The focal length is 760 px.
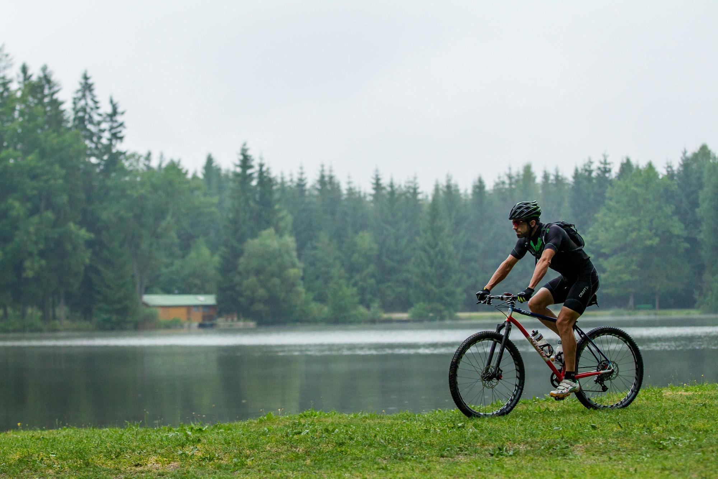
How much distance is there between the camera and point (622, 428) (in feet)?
21.9

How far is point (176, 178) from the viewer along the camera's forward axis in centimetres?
7850

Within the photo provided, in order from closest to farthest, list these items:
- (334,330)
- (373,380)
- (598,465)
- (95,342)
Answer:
(598,465), (373,380), (95,342), (334,330)

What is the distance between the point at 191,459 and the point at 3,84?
73.9 meters

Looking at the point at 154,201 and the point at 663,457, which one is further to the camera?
the point at 154,201

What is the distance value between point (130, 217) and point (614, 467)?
247ft

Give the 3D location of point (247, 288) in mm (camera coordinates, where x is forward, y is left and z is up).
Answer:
(78500, 11520, -5025)

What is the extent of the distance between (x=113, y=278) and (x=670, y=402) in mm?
68930

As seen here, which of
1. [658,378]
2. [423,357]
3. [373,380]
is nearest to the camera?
[658,378]

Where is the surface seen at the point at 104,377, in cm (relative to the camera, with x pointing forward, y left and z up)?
(2488, 836, -453)

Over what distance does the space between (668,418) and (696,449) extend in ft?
4.14

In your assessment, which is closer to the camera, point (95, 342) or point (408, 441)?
point (408, 441)

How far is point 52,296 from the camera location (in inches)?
2889

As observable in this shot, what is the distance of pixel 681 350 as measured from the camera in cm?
2730

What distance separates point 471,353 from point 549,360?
81 centimetres

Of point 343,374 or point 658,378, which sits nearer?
point 658,378

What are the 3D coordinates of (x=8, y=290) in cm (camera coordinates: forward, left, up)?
(6819, 3154, -456)

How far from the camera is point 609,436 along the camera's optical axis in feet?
20.8

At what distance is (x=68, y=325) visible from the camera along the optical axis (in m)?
71.6

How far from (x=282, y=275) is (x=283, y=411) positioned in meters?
64.3

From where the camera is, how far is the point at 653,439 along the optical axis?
611 centimetres

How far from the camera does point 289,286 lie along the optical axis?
79188mm

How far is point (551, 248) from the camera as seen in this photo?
739 centimetres
